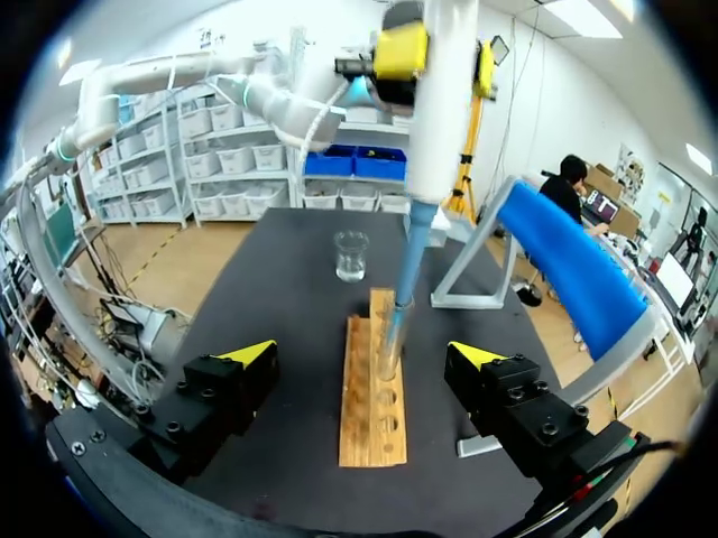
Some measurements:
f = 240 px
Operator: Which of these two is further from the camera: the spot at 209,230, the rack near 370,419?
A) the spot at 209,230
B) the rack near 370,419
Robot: A
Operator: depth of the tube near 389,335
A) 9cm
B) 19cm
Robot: B
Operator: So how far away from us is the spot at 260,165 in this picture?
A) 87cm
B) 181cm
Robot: B
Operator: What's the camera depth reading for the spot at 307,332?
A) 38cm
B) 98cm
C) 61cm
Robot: A
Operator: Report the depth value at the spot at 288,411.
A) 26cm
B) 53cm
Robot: A
